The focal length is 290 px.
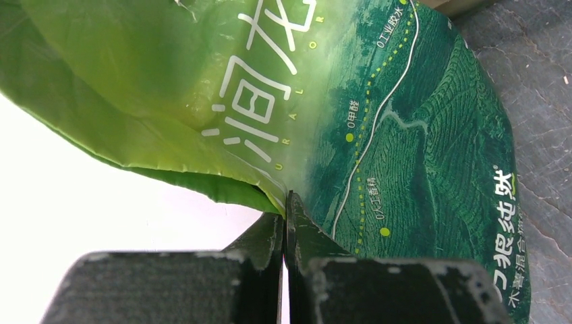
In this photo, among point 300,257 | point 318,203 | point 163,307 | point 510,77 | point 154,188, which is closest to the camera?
point 163,307

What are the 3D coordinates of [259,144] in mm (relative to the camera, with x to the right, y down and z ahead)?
(-17, -10, 159)

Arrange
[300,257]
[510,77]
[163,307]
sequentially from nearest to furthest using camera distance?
[163,307] → [300,257] → [510,77]

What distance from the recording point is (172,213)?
50.6cm

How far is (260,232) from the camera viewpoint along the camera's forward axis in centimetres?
9.4

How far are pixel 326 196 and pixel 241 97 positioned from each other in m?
0.07

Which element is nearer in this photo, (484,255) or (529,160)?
(484,255)

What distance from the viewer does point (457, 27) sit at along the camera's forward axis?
254 mm

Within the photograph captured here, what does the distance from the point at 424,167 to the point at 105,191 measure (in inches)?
18.93

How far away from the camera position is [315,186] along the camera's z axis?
0.16 meters

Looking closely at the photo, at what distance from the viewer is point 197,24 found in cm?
16.3

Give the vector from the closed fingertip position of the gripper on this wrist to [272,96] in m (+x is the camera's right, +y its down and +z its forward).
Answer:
(-0.009, -0.055, 0.014)

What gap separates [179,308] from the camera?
30 mm

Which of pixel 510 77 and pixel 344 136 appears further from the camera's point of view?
pixel 510 77

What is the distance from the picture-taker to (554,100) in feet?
0.69

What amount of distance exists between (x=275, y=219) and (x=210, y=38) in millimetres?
113

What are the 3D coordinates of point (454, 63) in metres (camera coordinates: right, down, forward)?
(0.100, -0.061, 0.176)

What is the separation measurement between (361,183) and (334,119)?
0.128ft

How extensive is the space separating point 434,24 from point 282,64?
0.314 feet

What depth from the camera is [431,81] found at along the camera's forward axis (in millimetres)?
172

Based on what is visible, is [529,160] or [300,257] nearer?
[300,257]

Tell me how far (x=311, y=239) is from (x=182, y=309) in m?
0.06

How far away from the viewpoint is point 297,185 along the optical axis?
0.515 ft

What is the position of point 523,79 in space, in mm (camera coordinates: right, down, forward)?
(181, -65, 224)

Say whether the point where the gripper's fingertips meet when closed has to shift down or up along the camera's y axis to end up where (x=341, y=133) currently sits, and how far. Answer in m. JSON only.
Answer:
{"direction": "up", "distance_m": 0.035}

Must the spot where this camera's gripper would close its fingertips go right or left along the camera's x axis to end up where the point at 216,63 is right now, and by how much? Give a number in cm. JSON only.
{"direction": "left", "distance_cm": 3.9}

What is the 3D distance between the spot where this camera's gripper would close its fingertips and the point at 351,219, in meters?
0.04
